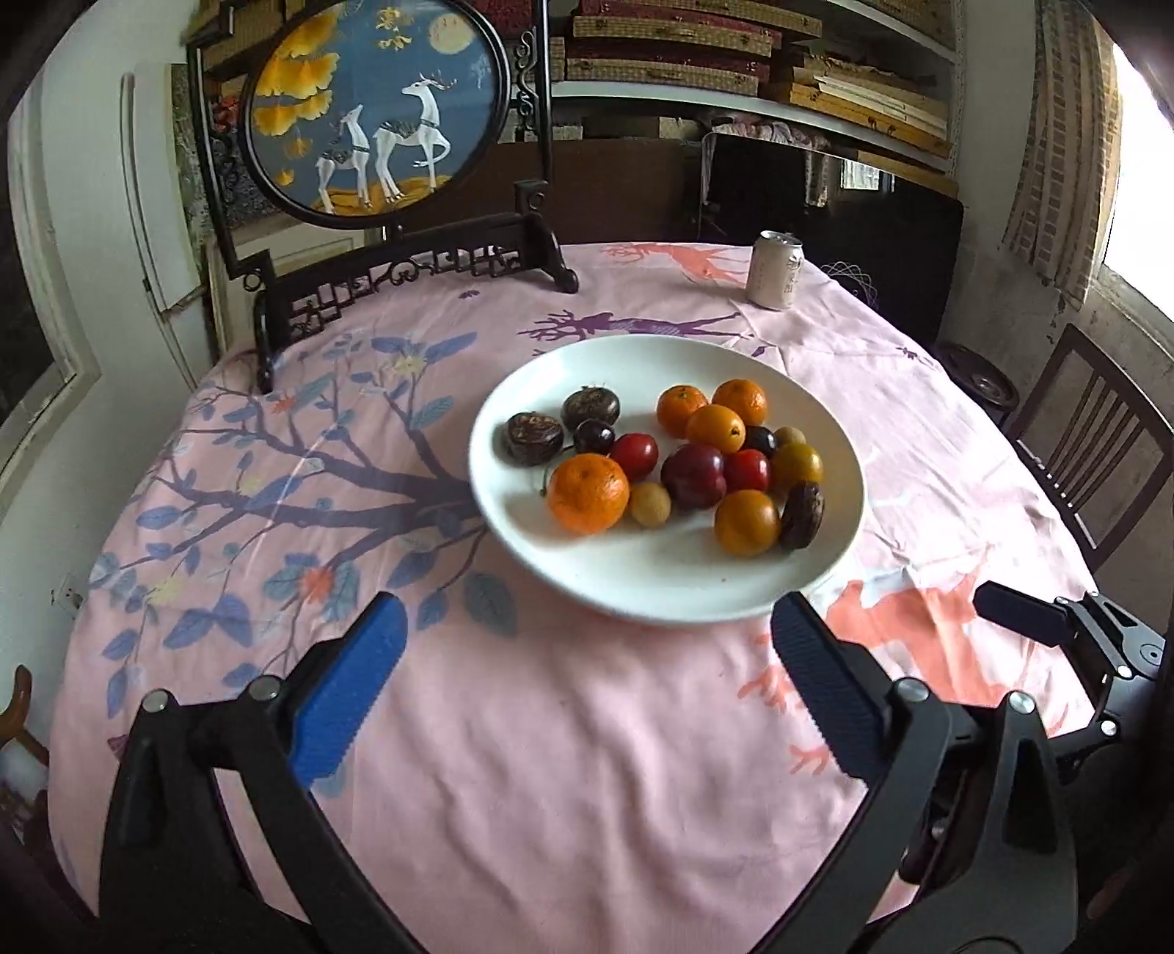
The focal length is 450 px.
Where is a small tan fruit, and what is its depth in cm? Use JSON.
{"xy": [650, 503], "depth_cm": 24.9}
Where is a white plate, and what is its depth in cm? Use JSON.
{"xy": [661, 595], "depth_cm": 22.6}
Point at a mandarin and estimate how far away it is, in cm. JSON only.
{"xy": [588, 492], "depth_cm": 23.7}
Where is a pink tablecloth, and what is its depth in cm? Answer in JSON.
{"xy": [514, 734], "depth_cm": 18.1}
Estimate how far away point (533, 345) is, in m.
0.411
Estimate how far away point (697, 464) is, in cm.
25.3
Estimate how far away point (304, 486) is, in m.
0.291
